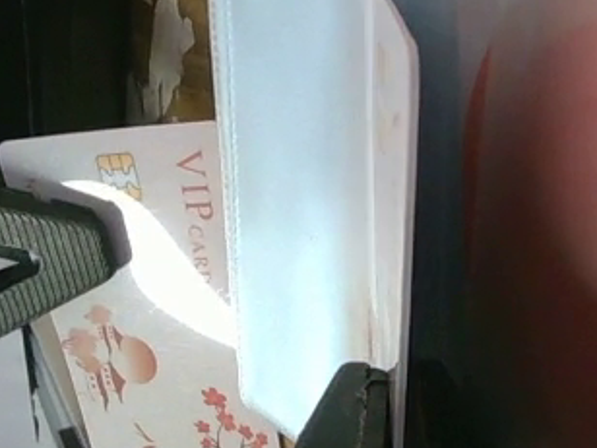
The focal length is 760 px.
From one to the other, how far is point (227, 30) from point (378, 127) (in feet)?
0.140

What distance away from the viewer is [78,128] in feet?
0.823

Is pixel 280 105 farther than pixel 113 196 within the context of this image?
No

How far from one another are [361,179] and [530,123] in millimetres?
33

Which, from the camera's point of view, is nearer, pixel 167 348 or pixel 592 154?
pixel 592 154

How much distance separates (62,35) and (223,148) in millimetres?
105

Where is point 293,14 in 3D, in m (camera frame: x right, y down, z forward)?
(-0.001, -0.033, 0.117)

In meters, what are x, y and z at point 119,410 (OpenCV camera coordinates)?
(-0.043, 0.045, 0.196)

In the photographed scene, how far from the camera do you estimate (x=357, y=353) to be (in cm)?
12.1

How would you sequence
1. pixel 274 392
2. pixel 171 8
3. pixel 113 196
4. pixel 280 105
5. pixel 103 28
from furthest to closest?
pixel 103 28 → pixel 171 8 → pixel 113 196 → pixel 274 392 → pixel 280 105

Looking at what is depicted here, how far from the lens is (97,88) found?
25.2 cm

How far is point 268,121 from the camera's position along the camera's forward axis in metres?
0.130

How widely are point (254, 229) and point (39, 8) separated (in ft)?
0.367

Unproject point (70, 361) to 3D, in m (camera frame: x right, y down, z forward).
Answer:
(-0.055, 0.033, 0.196)

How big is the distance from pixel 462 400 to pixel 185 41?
0.146m

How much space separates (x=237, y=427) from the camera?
180 millimetres

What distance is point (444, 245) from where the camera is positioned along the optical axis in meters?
0.105

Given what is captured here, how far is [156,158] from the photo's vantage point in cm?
16.5

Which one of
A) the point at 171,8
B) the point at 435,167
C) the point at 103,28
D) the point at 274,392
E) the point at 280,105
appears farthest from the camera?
the point at 103,28

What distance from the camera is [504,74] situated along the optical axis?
8.7cm

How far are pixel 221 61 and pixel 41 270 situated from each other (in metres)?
0.070

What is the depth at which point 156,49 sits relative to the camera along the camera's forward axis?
22.7cm

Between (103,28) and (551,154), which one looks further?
(103,28)
